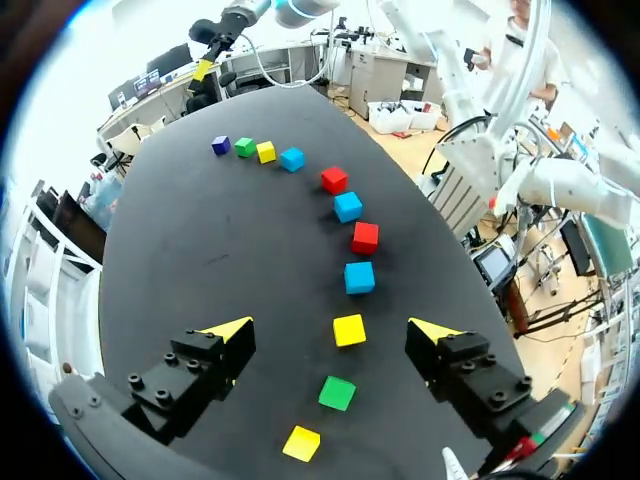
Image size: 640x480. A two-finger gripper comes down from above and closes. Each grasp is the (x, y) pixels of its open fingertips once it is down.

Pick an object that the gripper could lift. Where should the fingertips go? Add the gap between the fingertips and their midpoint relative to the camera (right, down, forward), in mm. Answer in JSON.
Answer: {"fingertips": [[313, 382], [357, 397]], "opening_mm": 53, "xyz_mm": [6, 164, 196]}

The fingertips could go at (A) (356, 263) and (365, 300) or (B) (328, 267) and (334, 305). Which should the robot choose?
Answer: A

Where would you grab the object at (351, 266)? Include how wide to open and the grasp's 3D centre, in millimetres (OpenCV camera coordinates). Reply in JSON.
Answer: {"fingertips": [[336, 283], [377, 280]], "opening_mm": 54, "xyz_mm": [35, 47, 262]}

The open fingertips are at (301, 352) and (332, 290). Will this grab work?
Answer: No

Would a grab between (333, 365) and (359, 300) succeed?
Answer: Yes

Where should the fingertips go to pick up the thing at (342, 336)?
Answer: [[324, 336], [368, 327]]

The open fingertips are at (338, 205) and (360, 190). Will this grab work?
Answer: No

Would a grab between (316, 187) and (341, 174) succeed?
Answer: Yes

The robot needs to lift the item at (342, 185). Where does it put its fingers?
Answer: [[311, 186], [356, 181]]

